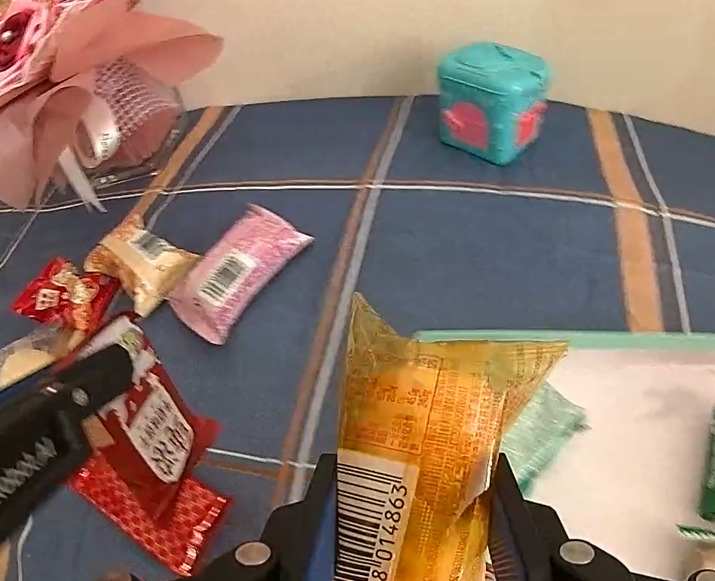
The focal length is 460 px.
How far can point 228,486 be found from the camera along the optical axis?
243 mm

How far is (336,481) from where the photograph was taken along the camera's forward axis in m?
0.100

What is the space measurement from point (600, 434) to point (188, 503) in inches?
9.30

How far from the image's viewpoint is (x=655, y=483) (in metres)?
0.199

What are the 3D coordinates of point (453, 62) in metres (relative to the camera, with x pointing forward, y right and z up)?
(0.343, 0.073, 0.191)

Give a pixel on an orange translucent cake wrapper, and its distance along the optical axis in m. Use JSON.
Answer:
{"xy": [426, 472], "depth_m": 0.095}

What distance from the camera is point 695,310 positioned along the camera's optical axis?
0.261 meters

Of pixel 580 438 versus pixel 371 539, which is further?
pixel 580 438

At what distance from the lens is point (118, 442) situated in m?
0.153

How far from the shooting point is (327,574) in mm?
79

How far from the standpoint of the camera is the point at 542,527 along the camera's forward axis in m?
0.077

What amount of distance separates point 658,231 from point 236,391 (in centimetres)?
33.0

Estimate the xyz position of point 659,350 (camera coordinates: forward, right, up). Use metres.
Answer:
(0.232, 0.179, -0.031)

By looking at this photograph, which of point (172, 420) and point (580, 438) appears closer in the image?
point (172, 420)

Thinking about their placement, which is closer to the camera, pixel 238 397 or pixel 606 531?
pixel 606 531

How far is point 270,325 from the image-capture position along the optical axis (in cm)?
30.6

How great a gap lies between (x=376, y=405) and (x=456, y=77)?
31.3cm

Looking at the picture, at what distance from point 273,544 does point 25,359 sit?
299mm
